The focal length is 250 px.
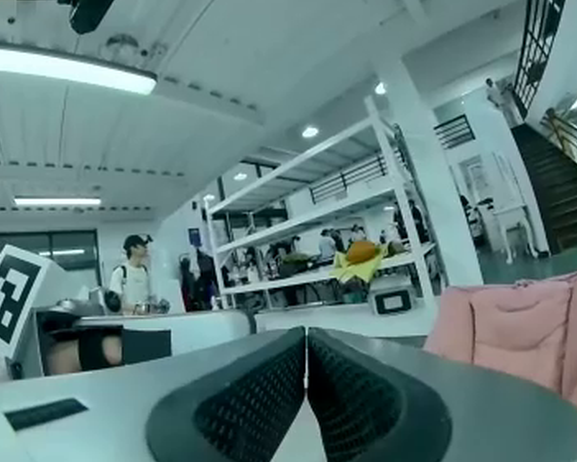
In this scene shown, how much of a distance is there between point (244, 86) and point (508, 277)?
3.649 meters

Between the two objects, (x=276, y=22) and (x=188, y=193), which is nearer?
(x=276, y=22)

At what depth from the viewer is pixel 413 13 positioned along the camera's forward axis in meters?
1.379

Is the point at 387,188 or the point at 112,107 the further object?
the point at 112,107

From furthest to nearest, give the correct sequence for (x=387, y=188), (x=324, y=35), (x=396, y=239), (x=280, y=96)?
(x=280, y=96) → (x=324, y=35) → (x=396, y=239) → (x=387, y=188)

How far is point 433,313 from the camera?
1.199m

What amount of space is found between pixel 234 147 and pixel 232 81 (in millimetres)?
1113

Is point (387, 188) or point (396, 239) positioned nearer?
point (387, 188)

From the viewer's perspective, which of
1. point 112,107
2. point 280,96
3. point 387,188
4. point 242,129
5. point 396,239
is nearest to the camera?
point 387,188

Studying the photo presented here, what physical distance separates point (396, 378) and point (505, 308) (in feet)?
3.197

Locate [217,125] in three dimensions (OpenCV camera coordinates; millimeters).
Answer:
(-860, -1243, 2780)

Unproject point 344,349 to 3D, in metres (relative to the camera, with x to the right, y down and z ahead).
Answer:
(0.021, 0.045, 0.089)

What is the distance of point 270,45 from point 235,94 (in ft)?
2.268

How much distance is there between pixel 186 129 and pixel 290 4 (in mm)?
1823

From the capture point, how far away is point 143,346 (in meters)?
0.123

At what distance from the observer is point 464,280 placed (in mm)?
1426

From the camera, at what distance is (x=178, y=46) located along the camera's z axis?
5.073 ft

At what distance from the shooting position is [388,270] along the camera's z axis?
1.707 meters

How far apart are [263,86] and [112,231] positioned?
4.211 m

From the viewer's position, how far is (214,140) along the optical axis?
309.1 centimetres

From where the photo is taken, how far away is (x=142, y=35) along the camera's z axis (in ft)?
4.416

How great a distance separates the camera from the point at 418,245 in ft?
4.015

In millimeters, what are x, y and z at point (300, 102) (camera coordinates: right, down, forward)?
(108, -1364, 2442)
